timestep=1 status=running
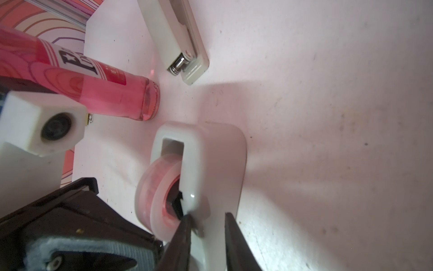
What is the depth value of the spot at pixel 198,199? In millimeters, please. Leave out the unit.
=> 94
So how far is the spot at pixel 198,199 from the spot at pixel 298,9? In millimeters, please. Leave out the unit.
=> 137
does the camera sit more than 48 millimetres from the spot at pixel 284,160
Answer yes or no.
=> yes
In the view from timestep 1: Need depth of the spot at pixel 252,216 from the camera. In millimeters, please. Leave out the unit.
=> 118
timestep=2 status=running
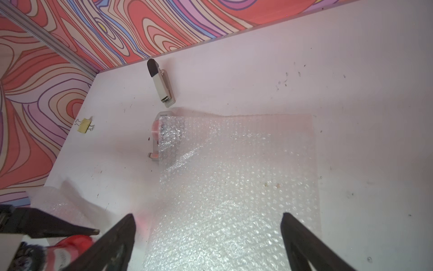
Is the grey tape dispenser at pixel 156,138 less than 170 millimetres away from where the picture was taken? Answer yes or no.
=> no
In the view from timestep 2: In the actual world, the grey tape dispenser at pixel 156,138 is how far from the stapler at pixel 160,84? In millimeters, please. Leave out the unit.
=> 161
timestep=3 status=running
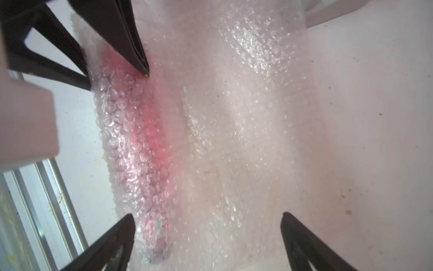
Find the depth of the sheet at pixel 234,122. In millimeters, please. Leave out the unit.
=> 196
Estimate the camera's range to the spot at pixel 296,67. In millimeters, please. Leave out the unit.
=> 199
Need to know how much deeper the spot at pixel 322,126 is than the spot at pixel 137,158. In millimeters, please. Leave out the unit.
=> 56
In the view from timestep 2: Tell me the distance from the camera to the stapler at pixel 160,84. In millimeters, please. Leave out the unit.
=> 429
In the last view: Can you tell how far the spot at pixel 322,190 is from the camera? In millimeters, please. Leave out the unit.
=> 198
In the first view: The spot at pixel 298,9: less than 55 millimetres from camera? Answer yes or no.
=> no
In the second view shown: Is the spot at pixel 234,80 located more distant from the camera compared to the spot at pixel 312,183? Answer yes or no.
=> yes
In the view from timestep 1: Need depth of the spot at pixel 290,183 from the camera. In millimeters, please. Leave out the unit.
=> 103
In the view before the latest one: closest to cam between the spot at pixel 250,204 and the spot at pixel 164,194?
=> spot at pixel 250,204
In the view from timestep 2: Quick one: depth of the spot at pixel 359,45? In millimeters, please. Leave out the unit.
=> 300
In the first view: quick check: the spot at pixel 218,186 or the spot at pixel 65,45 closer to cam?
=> spot at pixel 218,186
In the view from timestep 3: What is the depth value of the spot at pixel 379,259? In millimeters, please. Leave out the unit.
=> 199
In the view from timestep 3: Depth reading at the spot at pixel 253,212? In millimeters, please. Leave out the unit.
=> 196
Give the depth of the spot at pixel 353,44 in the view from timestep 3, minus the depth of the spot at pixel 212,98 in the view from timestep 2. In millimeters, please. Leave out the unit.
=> -191
